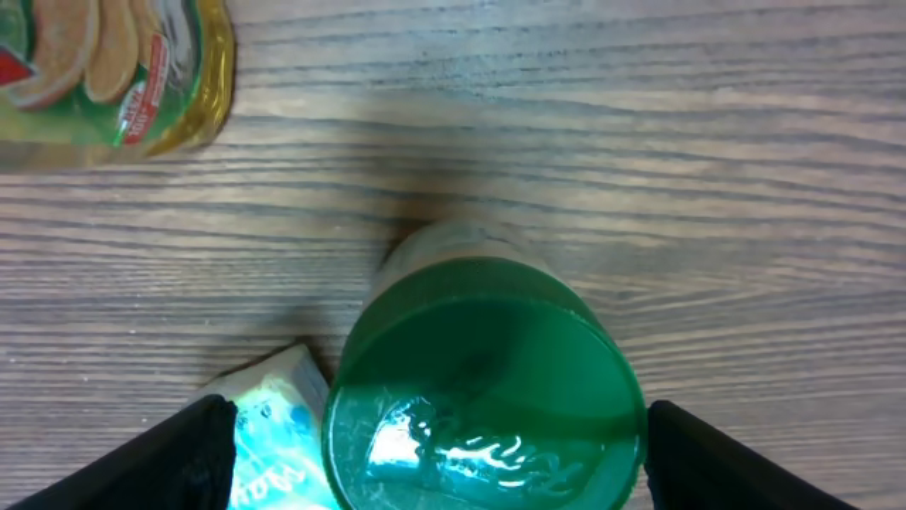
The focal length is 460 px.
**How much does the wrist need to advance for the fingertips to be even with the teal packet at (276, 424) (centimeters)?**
It's 4.0 centimeters.

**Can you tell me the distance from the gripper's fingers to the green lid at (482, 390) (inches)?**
Roughly 0.6 inches.

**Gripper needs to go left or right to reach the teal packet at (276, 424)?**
Hmm, left.

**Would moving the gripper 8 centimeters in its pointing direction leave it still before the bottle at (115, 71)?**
Nope.

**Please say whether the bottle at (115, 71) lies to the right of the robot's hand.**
Nope.

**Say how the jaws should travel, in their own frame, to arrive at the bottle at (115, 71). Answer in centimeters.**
The gripper should go 7.2 centimeters to the left, 6.6 centimeters up and 3.3 centimeters forward.

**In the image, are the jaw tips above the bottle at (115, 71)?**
Nope.

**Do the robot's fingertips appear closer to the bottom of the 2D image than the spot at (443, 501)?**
Nope.

